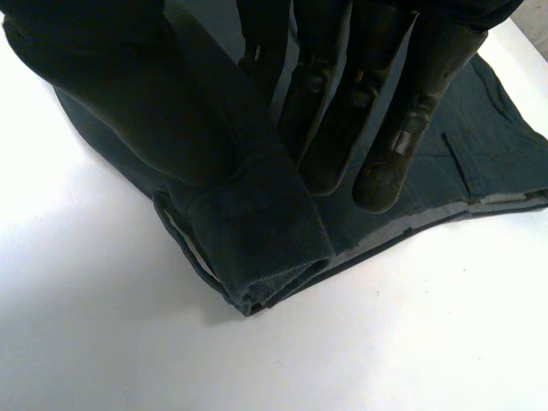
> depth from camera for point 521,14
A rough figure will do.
61 centimetres
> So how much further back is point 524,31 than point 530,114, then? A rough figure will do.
12 centimetres
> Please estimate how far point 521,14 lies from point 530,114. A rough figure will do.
26 centimetres
